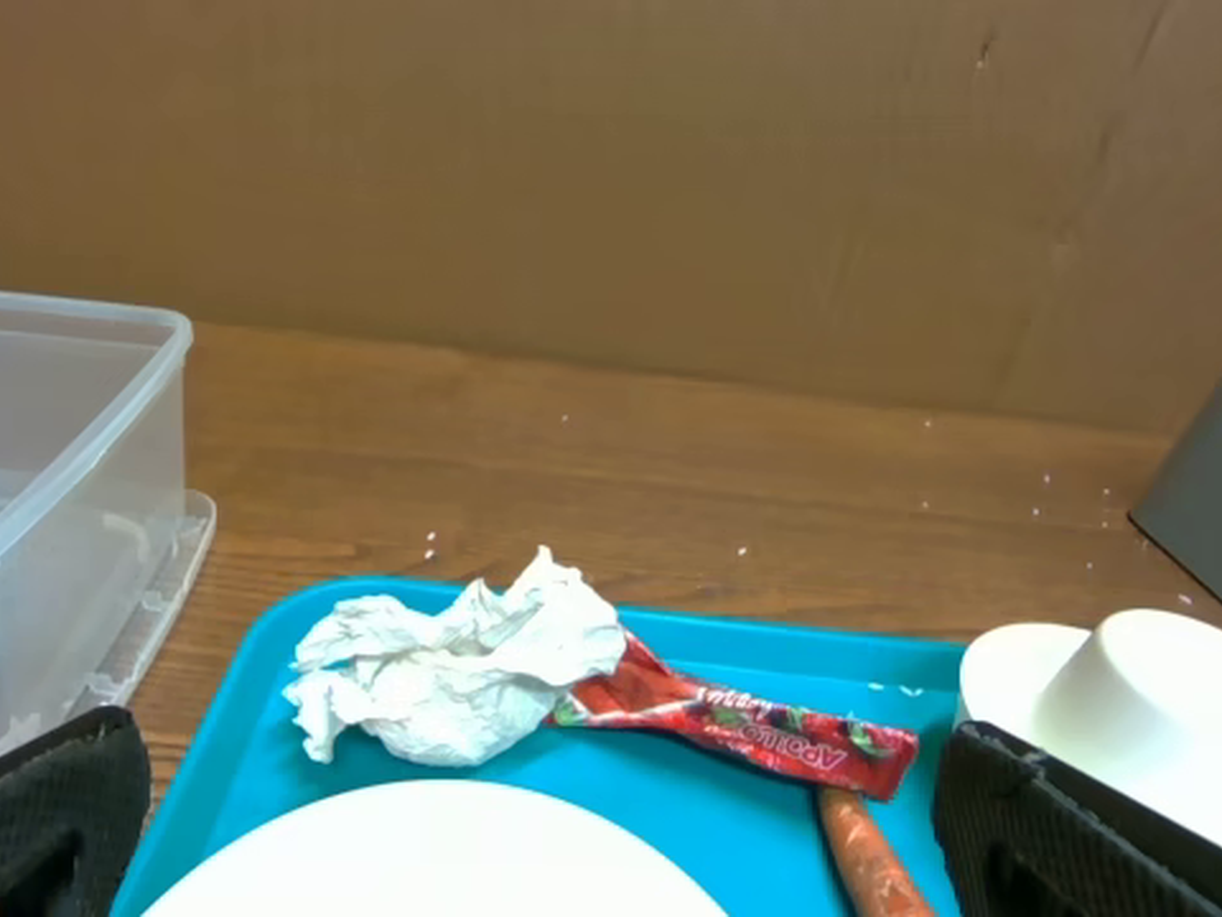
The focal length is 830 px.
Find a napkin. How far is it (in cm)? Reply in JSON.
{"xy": [449, 678], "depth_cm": 27.5}
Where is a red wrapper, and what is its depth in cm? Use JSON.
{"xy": [828, 750], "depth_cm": 28.4}
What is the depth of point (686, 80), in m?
0.52
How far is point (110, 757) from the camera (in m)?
0.09
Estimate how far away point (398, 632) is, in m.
0.28
